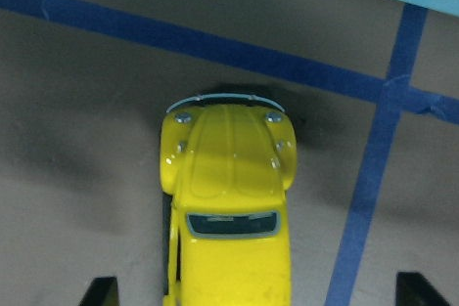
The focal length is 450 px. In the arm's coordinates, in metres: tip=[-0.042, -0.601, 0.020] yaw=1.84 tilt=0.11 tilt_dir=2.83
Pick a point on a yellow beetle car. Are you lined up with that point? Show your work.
Yellow beetle car: at (228, 248)
Going straight down, the gripper lands at: (254, 286)
Offset right in the picture ≈ -0.010 m
Offset up in the picture ≈ 0.018 m
Picture right, in the arm's axes = (cos(yaw), sin(yaw)) = (cos(1.84), sin(1.84)) = (-0.266, 0.964)
Picture up, in the arm's axes = (-sin(yaw), cos(yaw)) = (-0.964, -0.266)
Move = offset right · picture right + offset up · picture up = -0.010 · (-0.266, 0.964) + 0.018 · (-0.964, -0.266) = (-0.015, -0.014) m
New position = tip + move = (-0.042, -0.601) + (-0.015, -0.014) = (-0.057, -0.615) m
Distance to move = √((-0.015)² + (-0.014)²) = 0.021 m
Lined up (within 0.02 m)? 0.021 ≥ 0.02, so no
